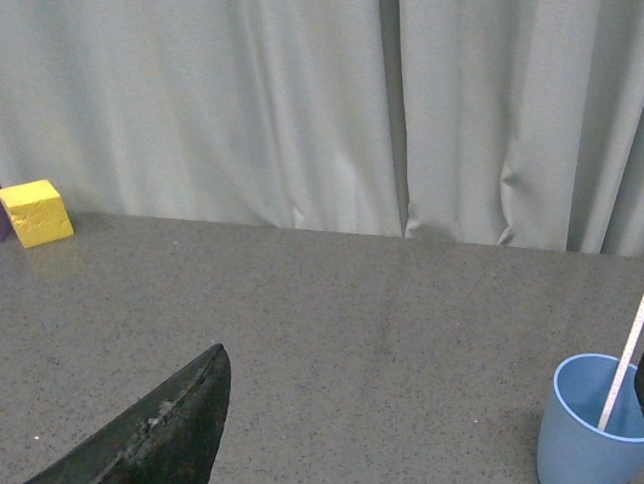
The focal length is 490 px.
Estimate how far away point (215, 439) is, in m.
0.090
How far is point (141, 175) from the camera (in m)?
0.677
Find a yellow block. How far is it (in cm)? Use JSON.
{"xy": [35, 213], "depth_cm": 61.5}
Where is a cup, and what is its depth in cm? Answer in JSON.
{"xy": [588, 438], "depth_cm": 30.9}
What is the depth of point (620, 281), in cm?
66.1
